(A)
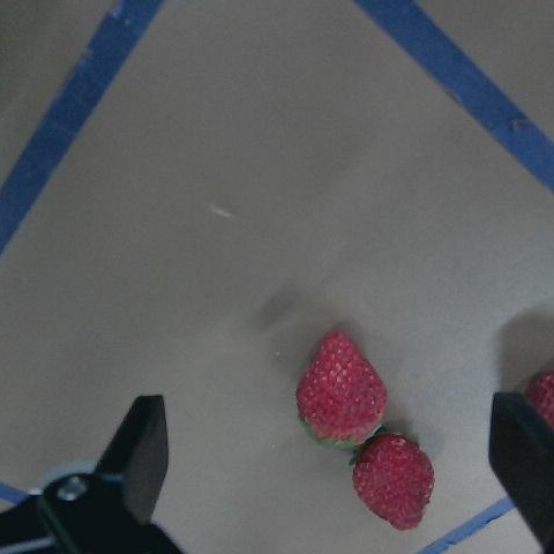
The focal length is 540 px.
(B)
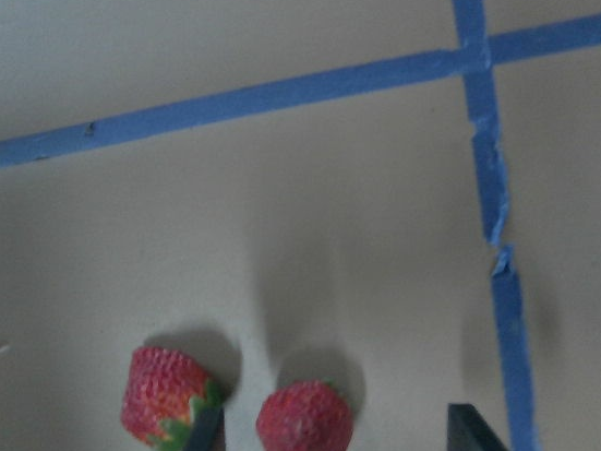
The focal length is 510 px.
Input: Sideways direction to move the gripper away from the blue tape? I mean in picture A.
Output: right
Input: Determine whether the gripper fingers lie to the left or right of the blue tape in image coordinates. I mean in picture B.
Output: left
